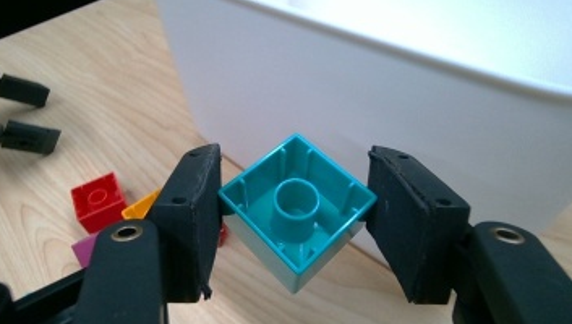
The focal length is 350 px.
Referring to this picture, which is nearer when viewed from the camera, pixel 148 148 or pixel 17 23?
pixel 148 148

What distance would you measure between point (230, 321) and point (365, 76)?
15.4cm

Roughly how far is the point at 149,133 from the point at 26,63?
23.6 centimetres

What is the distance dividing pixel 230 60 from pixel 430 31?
181 mm

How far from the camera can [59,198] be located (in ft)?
0.873

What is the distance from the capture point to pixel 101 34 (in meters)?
0.452

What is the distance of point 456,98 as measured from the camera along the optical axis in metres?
0.114

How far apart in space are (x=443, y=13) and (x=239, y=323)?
0.857 ft

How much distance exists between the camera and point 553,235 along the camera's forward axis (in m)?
0.235

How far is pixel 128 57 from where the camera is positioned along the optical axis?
1.344ft

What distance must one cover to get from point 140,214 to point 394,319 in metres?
0.170

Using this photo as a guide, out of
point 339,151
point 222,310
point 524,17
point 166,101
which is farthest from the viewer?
point 166,101

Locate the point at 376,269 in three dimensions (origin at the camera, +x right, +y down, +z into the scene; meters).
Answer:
(0.056, 0.067, 0.221)

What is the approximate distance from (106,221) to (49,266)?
0.047 meters

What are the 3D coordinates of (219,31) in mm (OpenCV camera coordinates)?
(-34, -66, 177)

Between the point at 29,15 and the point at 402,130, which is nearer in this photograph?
the point at 402,130

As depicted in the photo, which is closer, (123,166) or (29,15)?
(123,166)

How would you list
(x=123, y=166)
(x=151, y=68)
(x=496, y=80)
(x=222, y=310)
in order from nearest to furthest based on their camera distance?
(x=496, y=80) < (x=222, y=310) < (x=123, y=166) < (x=151, y=68)

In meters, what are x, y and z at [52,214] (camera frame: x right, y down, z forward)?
(-0.176, 0.040, 0.255)

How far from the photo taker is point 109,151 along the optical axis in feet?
0.985

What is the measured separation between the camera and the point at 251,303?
20.7cm

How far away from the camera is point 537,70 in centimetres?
25.0

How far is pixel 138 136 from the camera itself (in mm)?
312
